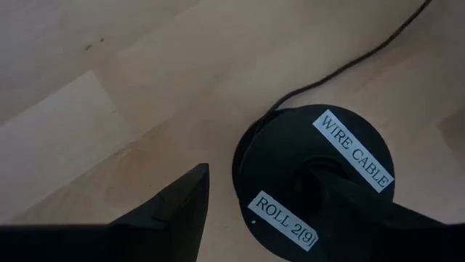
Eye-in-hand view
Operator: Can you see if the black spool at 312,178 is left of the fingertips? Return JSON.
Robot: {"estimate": false}
